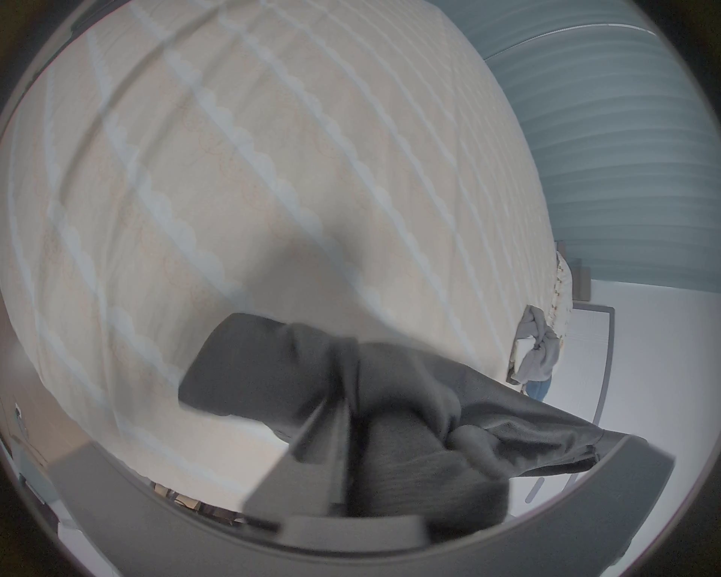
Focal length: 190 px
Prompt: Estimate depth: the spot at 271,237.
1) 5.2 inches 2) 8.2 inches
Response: 1)

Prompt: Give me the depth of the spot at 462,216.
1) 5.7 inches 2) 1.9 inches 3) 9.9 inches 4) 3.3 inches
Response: 3)

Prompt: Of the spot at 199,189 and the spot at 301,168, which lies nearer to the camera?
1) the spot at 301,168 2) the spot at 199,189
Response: 2)

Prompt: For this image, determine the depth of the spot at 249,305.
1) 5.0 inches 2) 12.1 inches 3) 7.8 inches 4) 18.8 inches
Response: 1)

